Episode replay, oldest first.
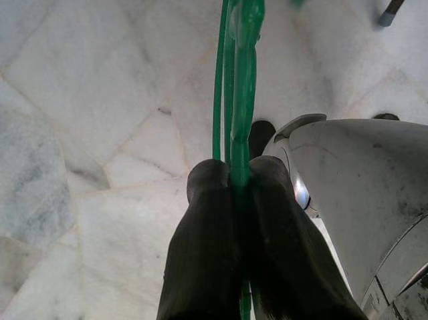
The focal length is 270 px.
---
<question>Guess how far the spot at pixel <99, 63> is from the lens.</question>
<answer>~59.2 cm</answer>
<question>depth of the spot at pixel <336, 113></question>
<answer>~58.5 cm</answer>
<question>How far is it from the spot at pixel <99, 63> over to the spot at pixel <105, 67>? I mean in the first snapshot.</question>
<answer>~1.6 cm</answer>
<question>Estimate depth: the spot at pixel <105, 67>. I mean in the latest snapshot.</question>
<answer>~59.3 cm</answer>
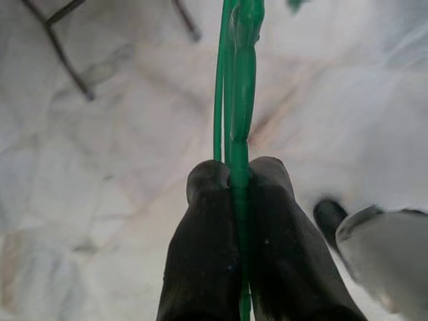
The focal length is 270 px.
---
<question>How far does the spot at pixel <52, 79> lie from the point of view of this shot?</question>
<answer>~94.0 cm</answer>
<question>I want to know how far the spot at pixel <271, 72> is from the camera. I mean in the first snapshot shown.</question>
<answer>~57.5 cm</answer>
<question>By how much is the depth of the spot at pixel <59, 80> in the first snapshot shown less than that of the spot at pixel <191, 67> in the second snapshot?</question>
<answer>16.8 cm</answer>
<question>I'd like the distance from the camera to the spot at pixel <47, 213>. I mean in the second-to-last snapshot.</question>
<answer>~66.2 cm</answer>
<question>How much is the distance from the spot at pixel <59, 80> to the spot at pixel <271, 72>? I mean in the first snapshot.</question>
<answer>~47.7 cm</answer>
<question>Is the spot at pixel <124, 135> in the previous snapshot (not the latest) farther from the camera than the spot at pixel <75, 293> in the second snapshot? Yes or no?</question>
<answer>No</answer>
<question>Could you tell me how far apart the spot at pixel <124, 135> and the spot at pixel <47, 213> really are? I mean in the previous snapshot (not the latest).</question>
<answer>~28.5 cm</answer>
